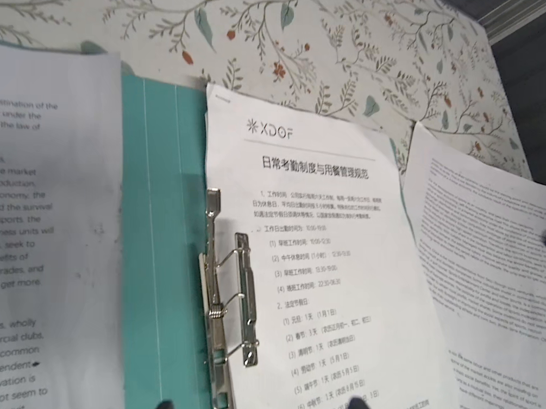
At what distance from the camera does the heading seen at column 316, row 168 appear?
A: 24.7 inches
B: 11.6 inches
B: 11.6 inches
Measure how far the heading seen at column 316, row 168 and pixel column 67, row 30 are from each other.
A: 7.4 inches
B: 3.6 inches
A: 7.4 inches
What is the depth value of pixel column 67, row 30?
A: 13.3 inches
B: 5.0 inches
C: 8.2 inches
C: 8.2 inches
